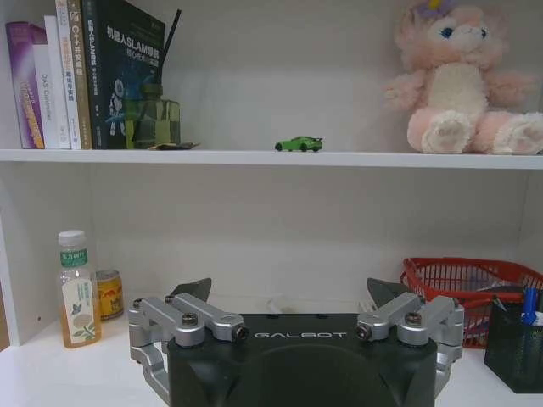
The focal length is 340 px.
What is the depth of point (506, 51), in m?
0.57
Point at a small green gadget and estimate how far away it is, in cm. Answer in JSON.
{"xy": [299, 145], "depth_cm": 53.3}
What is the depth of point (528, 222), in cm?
68.4
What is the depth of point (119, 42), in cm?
57.7
